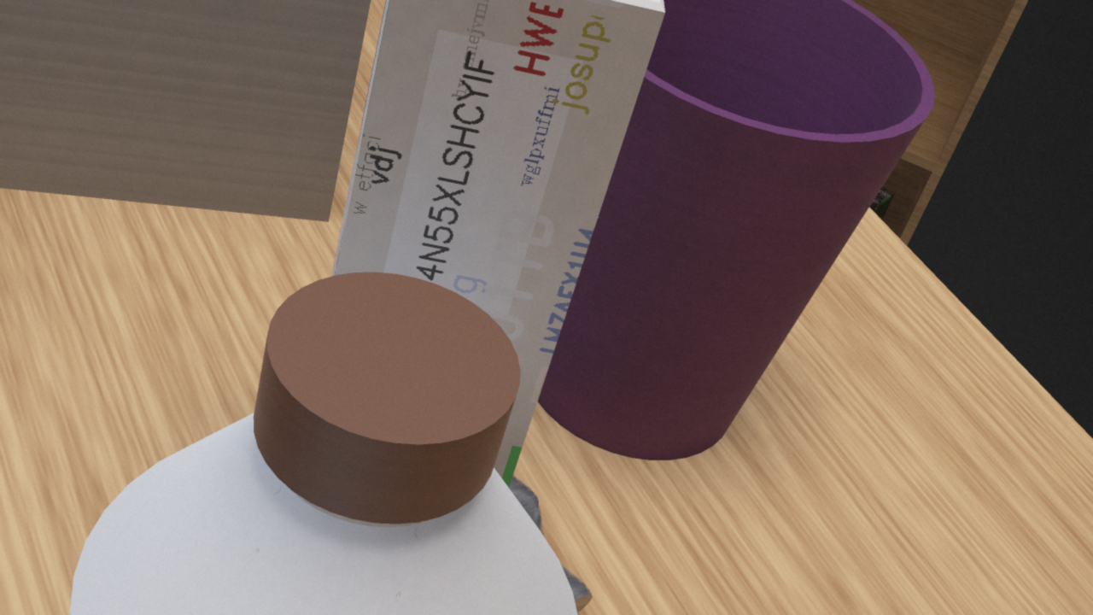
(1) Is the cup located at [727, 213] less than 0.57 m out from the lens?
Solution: yep
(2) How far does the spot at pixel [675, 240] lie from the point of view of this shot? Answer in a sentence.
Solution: The range from the camera to the spot at pixel [675, 240] is 0.340 m.
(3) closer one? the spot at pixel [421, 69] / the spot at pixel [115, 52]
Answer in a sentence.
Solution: Of the spot at pixel [421, 69] and the spot at pixel [115, 52], the camera is closer to the spot at pixel [421, 69].
